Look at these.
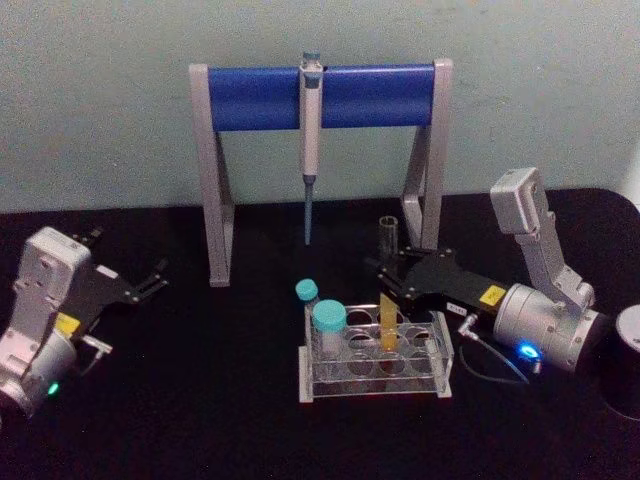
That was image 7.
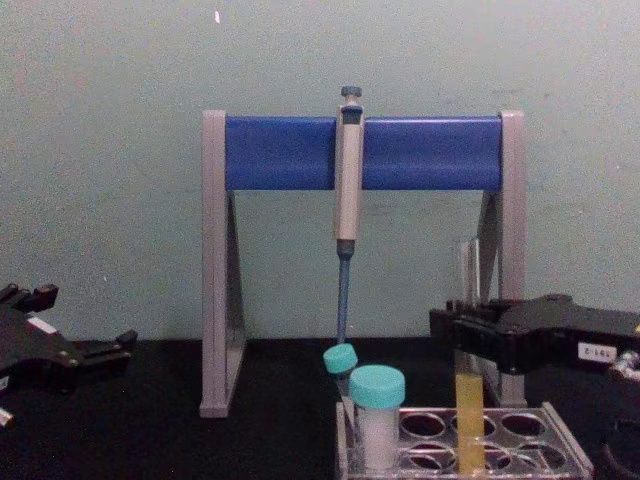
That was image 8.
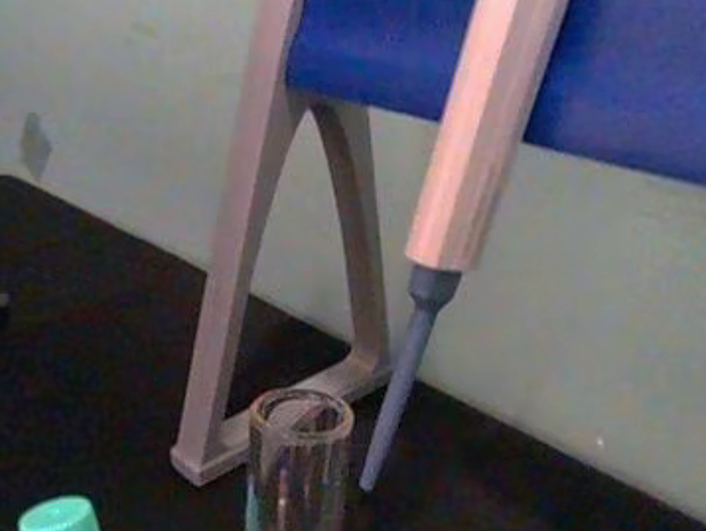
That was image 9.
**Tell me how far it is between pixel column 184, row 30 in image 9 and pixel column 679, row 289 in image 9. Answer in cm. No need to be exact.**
~39 cm.

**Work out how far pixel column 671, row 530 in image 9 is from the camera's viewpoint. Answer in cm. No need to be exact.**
~41 cm.

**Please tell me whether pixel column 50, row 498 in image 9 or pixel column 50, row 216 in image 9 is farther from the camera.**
Pixel column 50, row 216 in image 9.

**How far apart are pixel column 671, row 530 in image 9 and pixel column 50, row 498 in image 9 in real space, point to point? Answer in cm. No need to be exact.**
~32 cm.

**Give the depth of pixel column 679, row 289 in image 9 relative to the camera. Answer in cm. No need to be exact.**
~40 cm.

